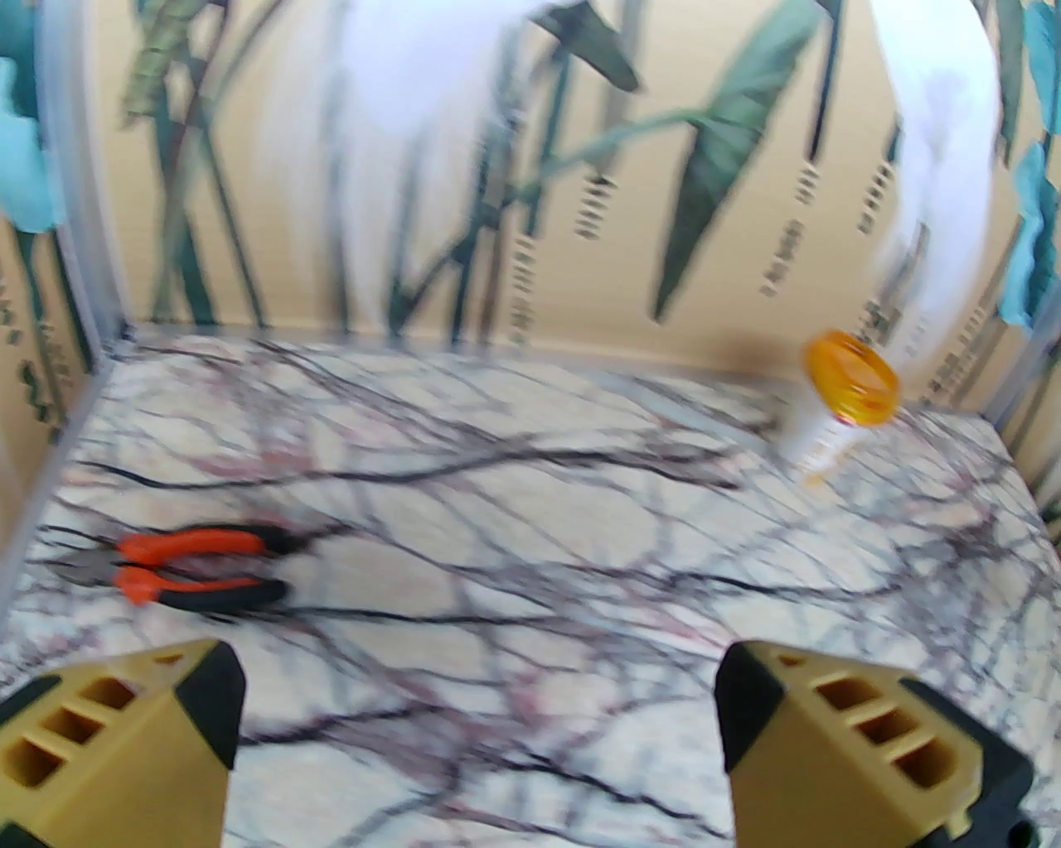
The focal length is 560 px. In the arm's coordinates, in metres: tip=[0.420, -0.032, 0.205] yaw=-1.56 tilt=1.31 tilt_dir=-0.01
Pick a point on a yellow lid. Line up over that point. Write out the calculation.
Yellow lid: at (856, 384)
Spot straight below the gripper: (419, 791)
Offset right in the picture ≈ 0.295 m
Offset up in the picture ≈ 0.208 m
Picture right, in the arm's axes = (cos(yaw), sin(yaw)) = (cos(-1.56), sin(-1.56)) = (0.011, -1.000)
Picture up, in the arm's axes = (-sin(yaw), cos(yaw)) = (1.000, 0.011)
Move = offset right × picture right + offset up × picture up = 0.295 × (0.011, -1.000) + 0.208 × (1.000, 0.011) = (0.211, -0.293) m
New position = tip + move = (0.420, -0.032) + (0.211, -0.293) = (0.631, -0.325) m
Length of the move = √(0.211² + (-0.293)²) = 0.361 m
Lined up before moving (within 0.02 m)? 0.361 ≥ 0.02, so no
